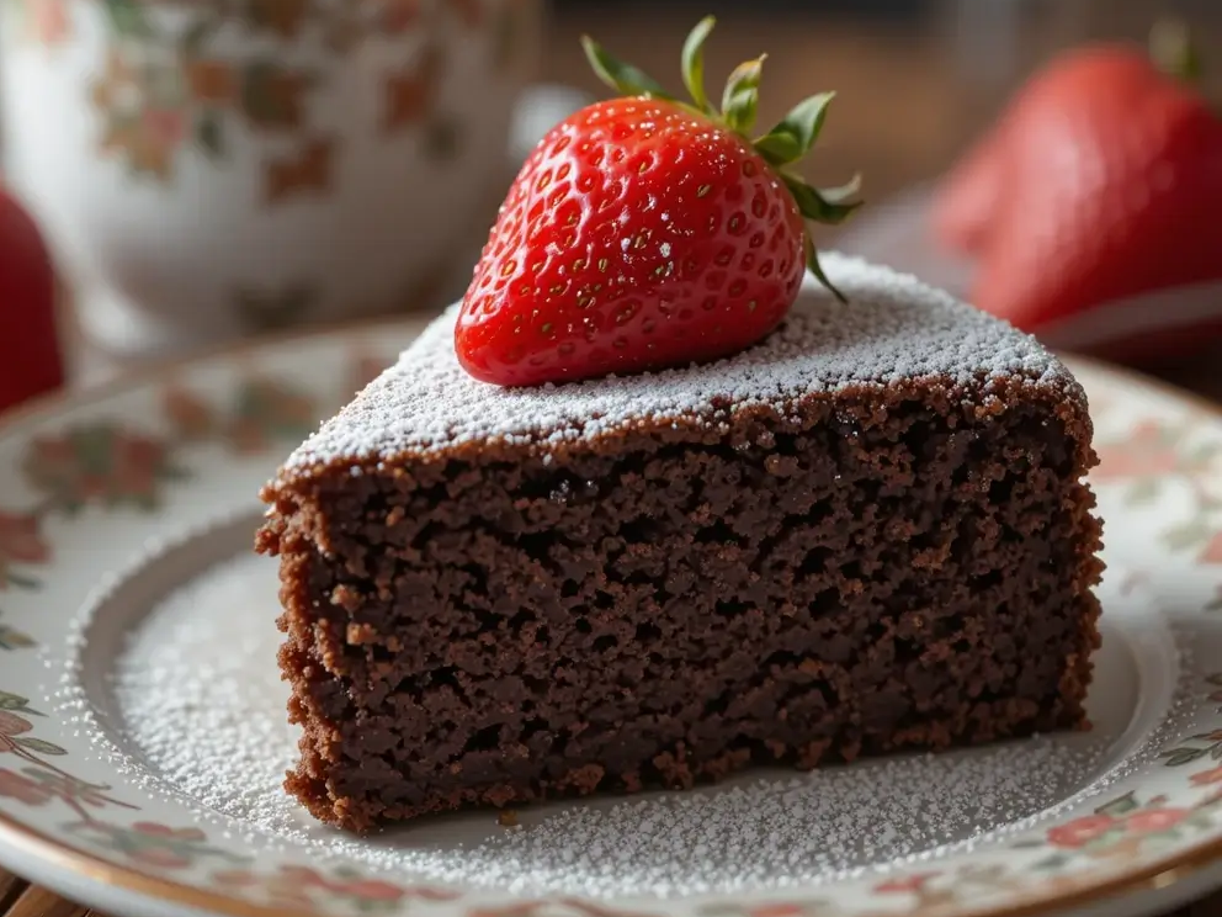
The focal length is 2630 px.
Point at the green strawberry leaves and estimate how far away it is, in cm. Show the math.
Position in the image: (742, 122)
Opposite edges: (583, 37), (857, 207)
Size in the image = sqrt((857 - 583)^2 + (207 - 37)^2) = 322 px
True size ≈ 3.8 cm
Distance = focal length * true size / size in the image = 2630 * 3.8 / 322 = 31.0 cm
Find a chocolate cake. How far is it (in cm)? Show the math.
Position in the image: (690, 562)
Opposite edges: (287, 630), (1088, 494)
Size in the image = sqrt((1088 - 287)^2 + (630 - 494)^2) = 812 px
True size ≈ 9.2 cm
Distance = focal length * true size / size in the image = 2630 * 9.2 / 812 = 29.8 cm
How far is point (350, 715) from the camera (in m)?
0.29
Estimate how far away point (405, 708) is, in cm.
29.5
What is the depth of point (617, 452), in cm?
28.8
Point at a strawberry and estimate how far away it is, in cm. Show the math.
Position in the image: (648, 233)
Opposite edges: (460, 361), (829, 100)
Size in the image = sqrt((829 - 460)^2 + (361 - 100)^2) = 452 px
True size ≈ 5.1 cm
Distance = focal length * true size / size in the image = 2630 * 5.1 / 452 = 29.7 cm
